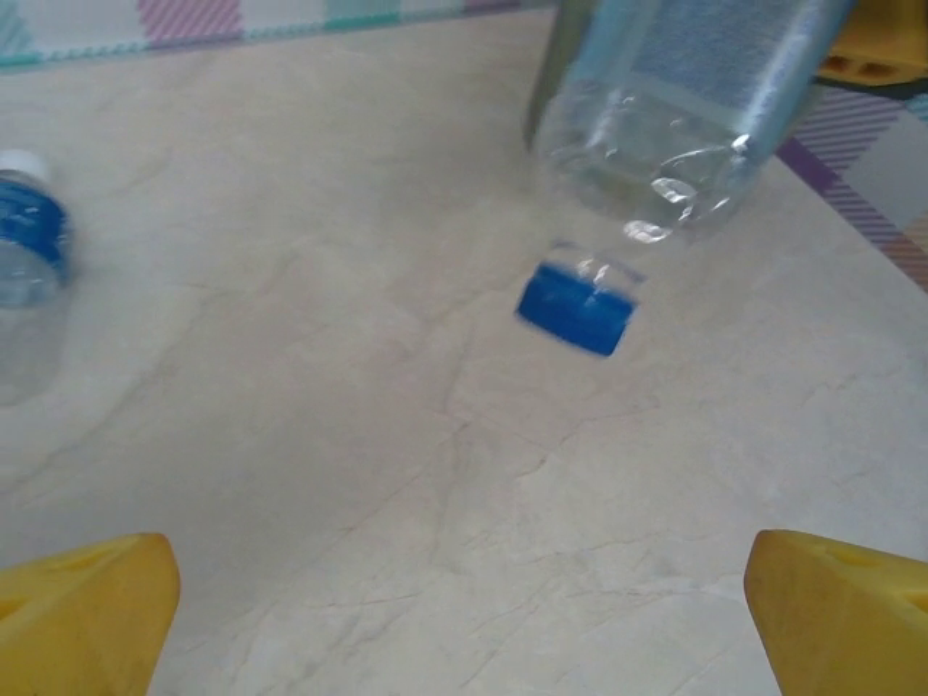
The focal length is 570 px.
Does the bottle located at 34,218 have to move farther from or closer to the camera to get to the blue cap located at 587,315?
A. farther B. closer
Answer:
B
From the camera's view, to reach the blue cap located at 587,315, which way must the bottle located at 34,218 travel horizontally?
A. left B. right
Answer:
B
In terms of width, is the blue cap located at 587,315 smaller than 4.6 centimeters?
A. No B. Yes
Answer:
B
